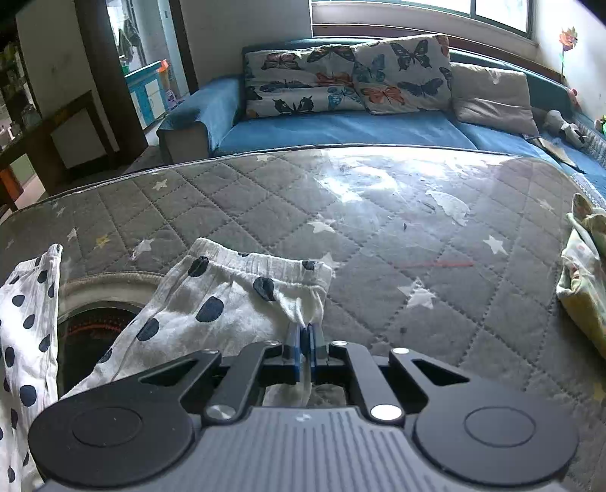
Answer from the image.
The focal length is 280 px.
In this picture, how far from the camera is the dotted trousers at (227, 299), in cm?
16.4 cm.
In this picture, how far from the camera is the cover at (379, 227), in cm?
23.0 cm.
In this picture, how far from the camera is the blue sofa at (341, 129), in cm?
107.7 cm.
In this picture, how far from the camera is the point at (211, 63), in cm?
137.2 cm.
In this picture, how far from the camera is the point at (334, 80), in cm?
122.7 cm.
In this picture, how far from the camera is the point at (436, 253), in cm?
20.6 cm.
